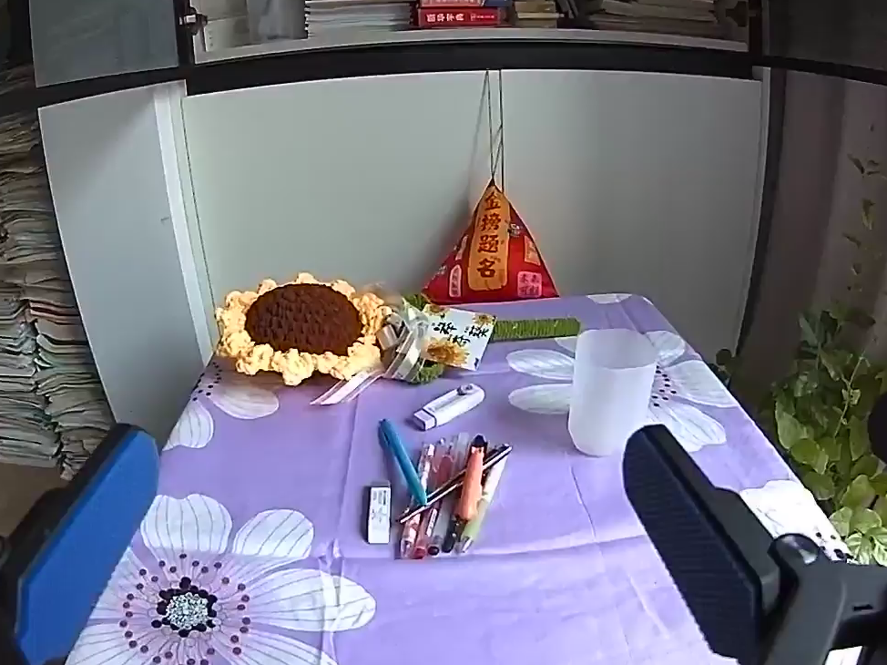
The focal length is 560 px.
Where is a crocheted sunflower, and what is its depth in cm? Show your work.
Position in the image: (306, 326)
Edge pixels: (220, 333), (382, 324)
Size in the image = √((382 - 220)² + (333 - 324)²) = 162 px
True size ≈ 18.3 cm
Distance = focal length · true size / size in the image = 560 · 18.3 / 162 = 63.3 cm
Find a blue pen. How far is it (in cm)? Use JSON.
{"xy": [387, 429], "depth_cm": 50.6}
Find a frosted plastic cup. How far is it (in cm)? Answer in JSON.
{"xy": [615, 372], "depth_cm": 42.6}
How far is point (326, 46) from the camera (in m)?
0.832
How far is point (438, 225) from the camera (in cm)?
92.7
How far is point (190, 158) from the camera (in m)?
0.873
